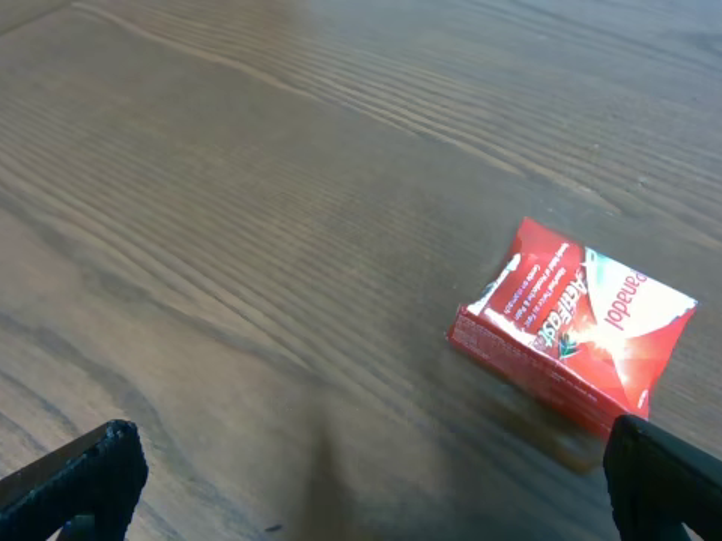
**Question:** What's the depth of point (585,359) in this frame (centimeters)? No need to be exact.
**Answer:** Somewhere near 19 centimeters.

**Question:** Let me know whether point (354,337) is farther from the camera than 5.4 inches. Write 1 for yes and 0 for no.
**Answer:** 1

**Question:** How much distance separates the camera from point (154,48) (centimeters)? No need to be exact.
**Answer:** 40 centimeters.

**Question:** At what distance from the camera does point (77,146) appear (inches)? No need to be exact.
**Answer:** 13 inches or so.

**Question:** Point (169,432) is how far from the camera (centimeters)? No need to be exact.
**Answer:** 21 centimeters from the camera.

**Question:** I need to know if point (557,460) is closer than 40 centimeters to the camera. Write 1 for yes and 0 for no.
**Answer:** 1

